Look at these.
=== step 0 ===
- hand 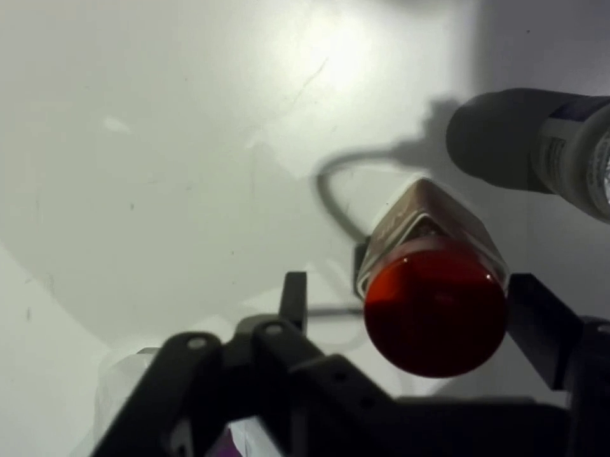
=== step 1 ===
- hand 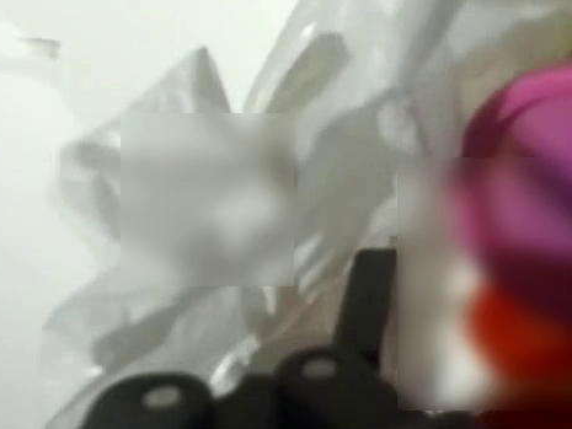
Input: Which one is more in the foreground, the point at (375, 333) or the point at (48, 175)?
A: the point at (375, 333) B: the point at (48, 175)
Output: A
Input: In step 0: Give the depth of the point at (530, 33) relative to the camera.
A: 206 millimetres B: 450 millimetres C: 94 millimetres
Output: A
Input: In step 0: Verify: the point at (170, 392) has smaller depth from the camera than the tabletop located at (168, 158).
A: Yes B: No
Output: A
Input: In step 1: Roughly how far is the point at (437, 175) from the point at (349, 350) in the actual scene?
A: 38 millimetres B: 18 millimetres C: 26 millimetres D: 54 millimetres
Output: D
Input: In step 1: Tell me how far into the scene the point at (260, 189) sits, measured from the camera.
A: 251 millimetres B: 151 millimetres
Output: B
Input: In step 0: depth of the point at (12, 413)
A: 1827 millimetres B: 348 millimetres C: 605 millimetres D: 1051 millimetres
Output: B
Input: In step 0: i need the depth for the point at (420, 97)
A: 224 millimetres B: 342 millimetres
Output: A
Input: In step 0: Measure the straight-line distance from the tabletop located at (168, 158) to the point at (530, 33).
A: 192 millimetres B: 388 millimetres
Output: A
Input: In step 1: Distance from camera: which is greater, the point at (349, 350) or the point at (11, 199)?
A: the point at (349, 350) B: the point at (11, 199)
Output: B
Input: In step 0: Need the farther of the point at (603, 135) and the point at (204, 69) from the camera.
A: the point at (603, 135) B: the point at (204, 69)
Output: B
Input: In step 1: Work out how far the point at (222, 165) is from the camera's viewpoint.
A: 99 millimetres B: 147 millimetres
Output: B
